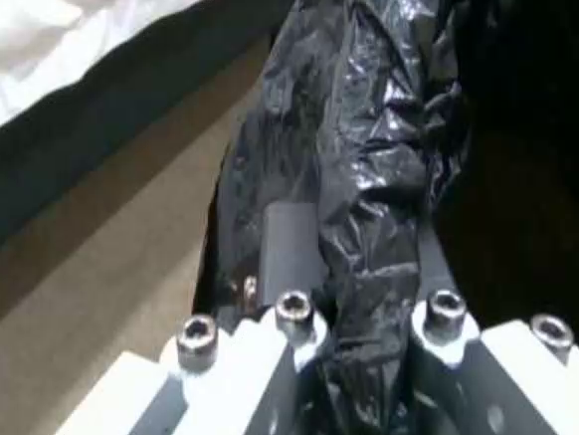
the surface at [139, 205] distance to camera (m):
0.814
the black bag at pixel [374, 136] distance from lens (m):
0.108
closest to lens, the surface at [220, 63] or the surface at [221, 416]:
surface at [221, 416]
front-most of the surface at [178, 367], the surface at [9, 81]:
surface at [178, 367]
measured depth of the surface at [46, 262] (m):
0.716
distance the surface at [221, 416] to the black bag at pixel [374, 136] (m):
0.057
depth at the surface at [362, 193] (m):
0.102
